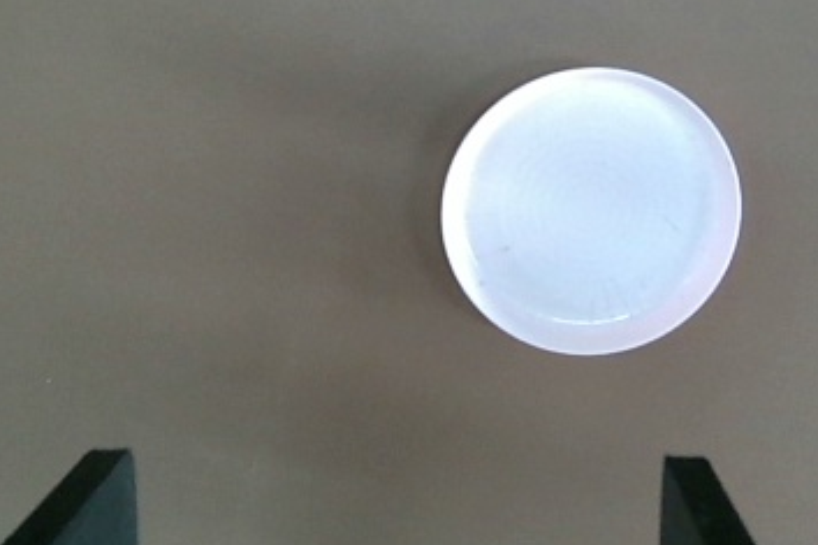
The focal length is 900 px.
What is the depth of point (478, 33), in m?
0.547
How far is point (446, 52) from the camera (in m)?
0.550
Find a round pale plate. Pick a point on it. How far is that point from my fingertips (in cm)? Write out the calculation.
Where the fingertips would meet: at (407, 476), depth: about 16.4 cm
Round pale plate: at (592, 186), depth: about 56.3 cm
Ahead = object depth - fingertip depth = 56.3 - 16.4 = 39.9 cm
Right of the fingertips: about 8.9 cm
Down from the fingertips: about -3.7 cm
Total distance = sqrt(ahead^2 + right^2 + down^2) = sqrt(39.9^2 + 8.9^2 + (-3.7)^2) = 41.0 cm
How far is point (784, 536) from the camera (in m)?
0.624
